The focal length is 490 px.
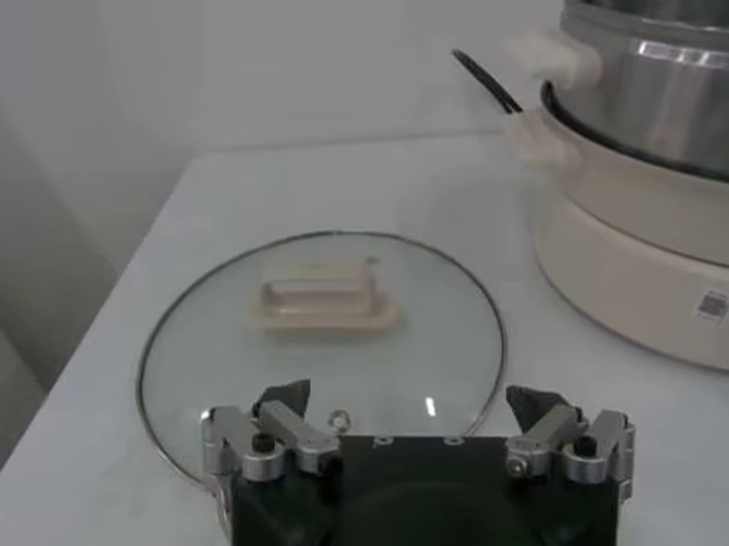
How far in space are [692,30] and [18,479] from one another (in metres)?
0.473

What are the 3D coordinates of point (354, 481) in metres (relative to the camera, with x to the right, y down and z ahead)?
(-0.003, 0.062, 0.145)

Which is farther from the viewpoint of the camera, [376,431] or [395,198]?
[395,198]

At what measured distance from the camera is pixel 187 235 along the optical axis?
530 mm

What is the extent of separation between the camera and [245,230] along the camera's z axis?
1.720 feet

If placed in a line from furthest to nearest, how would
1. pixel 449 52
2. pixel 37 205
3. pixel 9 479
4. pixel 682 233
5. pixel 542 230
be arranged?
pixel 37 205 → pixel 449 52 → pixel 542 230 → pixel 9 479 → pixel 682 233

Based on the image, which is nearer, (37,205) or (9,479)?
(9,479)

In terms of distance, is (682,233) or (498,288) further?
(498,288)

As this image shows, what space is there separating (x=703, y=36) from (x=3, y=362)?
86.9cm

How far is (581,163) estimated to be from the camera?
1.063ft

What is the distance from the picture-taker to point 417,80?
0.621 metres

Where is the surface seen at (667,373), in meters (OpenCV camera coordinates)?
(0.218, 0.072, 0.340)

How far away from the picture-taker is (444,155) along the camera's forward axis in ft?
2.045

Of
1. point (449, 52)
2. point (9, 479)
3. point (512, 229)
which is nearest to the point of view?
point (9, 479)

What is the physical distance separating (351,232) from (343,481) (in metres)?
0.367

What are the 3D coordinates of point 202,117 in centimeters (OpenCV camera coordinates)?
(-21.2, -20.4, 64.9)

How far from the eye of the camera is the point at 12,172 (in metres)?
0.691

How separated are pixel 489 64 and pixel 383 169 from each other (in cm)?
19.1

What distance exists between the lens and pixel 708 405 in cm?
31.7

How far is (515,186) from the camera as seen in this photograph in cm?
55.5

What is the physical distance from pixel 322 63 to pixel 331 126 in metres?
0.082

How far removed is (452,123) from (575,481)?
0.580 metres

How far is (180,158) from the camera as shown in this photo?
0.682 meters
